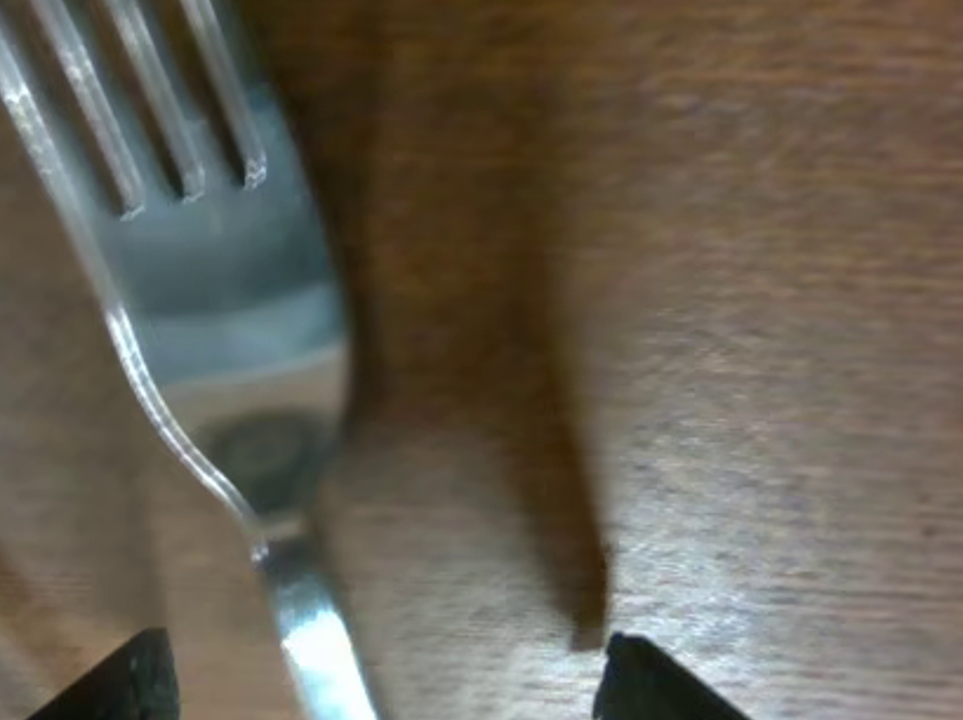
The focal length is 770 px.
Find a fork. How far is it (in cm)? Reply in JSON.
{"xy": [201, 248], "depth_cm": 8.7}
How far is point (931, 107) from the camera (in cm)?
8.1
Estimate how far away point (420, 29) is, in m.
0.079
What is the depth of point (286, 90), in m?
0.082
